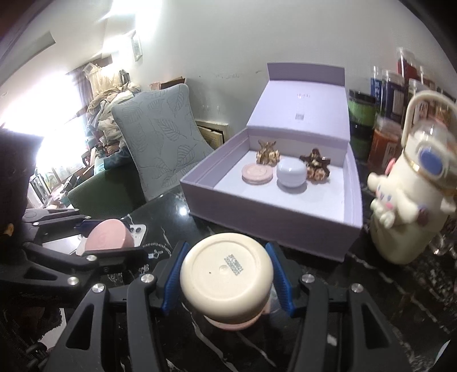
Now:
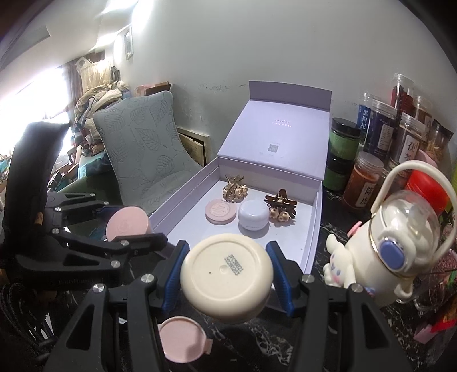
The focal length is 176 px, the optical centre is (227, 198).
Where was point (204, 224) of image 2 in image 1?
[242, 184]
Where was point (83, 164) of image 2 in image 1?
[99, 164]
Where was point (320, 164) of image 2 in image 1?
[345, 127]
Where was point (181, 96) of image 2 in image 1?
[197, 89]
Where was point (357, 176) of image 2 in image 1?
[379, 137]
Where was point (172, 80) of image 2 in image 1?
[186, 75]
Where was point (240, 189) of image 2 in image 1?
[274, 153]
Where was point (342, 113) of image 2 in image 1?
[356, 87]
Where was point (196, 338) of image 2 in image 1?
hidden
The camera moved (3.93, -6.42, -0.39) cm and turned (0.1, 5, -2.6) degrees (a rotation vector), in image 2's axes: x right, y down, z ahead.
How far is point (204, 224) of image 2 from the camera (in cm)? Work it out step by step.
Same point in image 1: (242, 184)
Lens distortion: small
With the camera's turn undone = (242, 184) rotated by (-0.1, -5, 2.6) degrees = (227, 185)
Shift in y = 185 - 224 = -39 px
Pixels from centre = 185 - 198 = -13 px
Depth = (focal length · move down - pixels from centre · move ahead) / shift = (176 · (-6.42) - (-13) · (-0.39)) / (-39) = (-1129.92 - 5.07) / (-39) = -1134.99 / (-39) = 29.1 cm
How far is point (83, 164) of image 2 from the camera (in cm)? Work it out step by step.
Same point in image 1: (99, 164)
Lens distortion: too large to triangulate
Depth ≈ 140.5 cm
